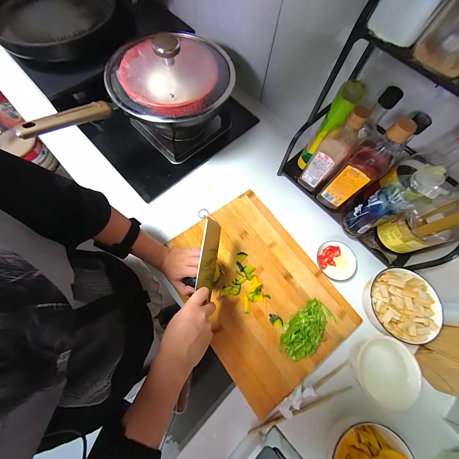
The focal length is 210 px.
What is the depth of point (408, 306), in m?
0.417
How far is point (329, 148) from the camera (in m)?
0.449
